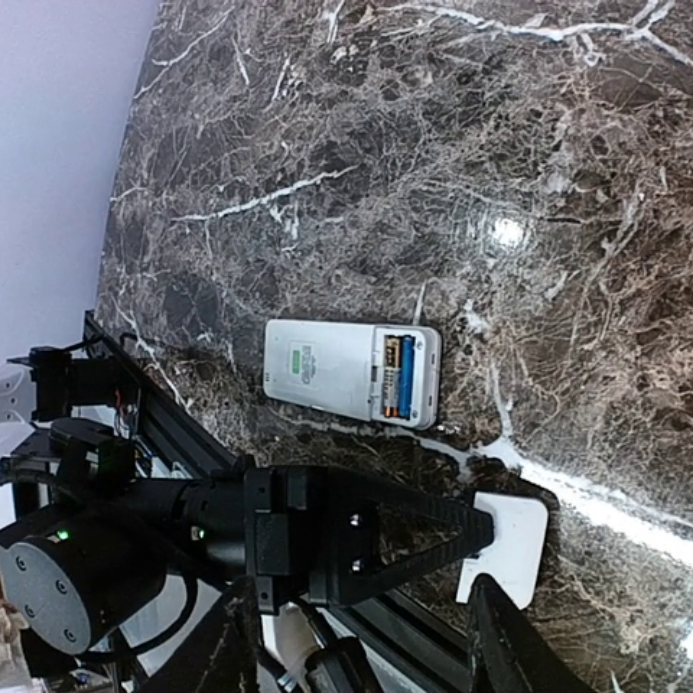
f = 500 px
Suppose the picture is shown in a mirror. Does the flat white battery cover at (511,553) then appear on the left? Answer: yes
Which side edge of the image, right or left, would the flat white battery cover at (511,553) reach first if pushed sideways along the shortest route out? Answer: right
